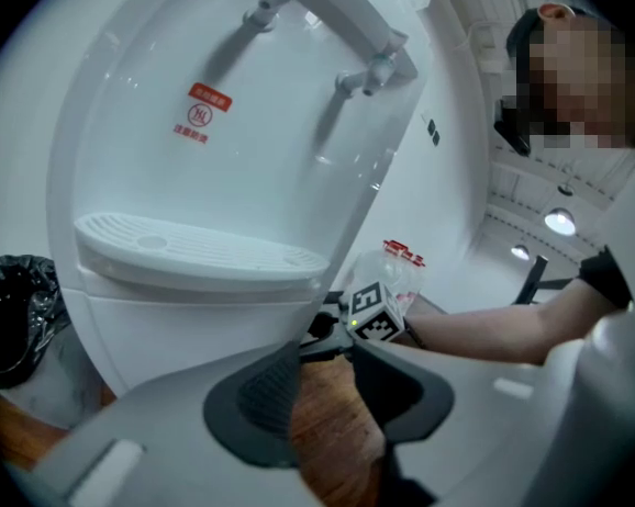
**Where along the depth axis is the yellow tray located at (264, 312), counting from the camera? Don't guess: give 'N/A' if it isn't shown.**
N/A

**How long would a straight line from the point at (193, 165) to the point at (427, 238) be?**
181.7 centimeters

